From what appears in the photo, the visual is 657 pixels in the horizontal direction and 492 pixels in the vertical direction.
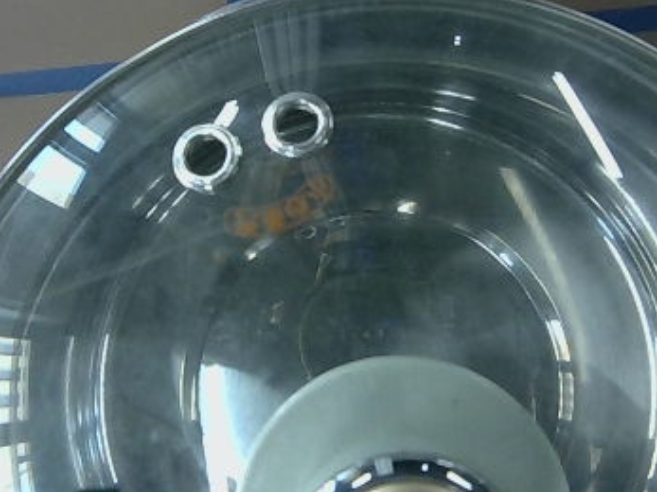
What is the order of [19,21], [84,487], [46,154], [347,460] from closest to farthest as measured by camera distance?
[347,460] < [46,154] < [84,487] < [19,21]

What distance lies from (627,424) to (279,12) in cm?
16.6

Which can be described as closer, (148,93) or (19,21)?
(148,93)

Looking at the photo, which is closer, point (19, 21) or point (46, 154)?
point (46, 154)

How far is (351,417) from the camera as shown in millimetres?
172

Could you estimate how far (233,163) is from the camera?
24.5 cm

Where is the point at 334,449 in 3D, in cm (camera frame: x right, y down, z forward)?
(0.1, 3.8, 16.8)

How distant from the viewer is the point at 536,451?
177mm

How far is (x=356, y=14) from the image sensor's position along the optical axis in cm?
21.7

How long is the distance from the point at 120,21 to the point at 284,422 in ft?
0.72

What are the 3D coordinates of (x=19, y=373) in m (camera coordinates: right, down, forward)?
(-0.081, 0.033, 0.234)

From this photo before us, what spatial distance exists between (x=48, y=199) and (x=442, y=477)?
0.12 metres

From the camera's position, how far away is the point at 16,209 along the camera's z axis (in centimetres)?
21.9

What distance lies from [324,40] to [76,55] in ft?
0.52

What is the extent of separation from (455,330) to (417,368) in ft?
0.37

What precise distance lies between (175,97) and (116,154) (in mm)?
22

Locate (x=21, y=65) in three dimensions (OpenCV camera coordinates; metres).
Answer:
(-0.123, -0.072, 0.346)

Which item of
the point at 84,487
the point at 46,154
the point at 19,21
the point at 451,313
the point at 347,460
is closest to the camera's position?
the point at 347,460

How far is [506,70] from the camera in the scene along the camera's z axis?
0.737ft

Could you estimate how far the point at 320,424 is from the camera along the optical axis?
17.4 centimetres

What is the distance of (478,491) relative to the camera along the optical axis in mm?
159

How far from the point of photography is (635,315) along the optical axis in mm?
264
